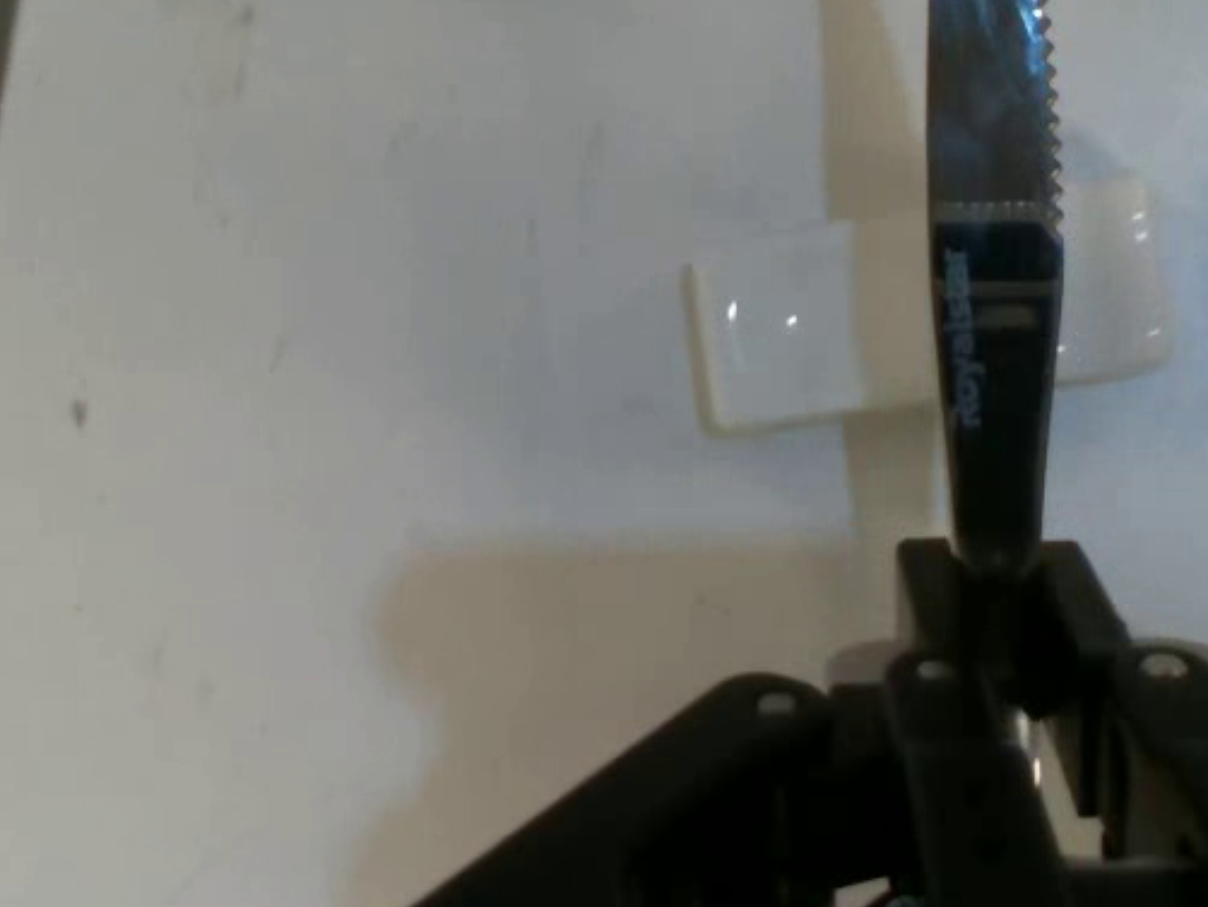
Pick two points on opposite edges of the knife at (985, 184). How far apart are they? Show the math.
Real size ≈ 1.3 cm
Endpoints: (930, 186), (1055, 183)
Apparent size = √((1055 − 930)² + (186 − 183)²) = 125 px
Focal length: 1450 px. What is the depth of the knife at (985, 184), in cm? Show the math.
Distance = focal length × real size / apparent size = 1450 × 1.3 / 125 = 15.1 cm
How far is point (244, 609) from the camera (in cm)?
26.3
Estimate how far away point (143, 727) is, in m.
0.27
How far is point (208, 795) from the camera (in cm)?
26.3
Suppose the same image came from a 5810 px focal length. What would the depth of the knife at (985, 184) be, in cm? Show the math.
Distance = focal length × real size / apparent size = 5810 × 1.3 / 125 = 60.4 cm
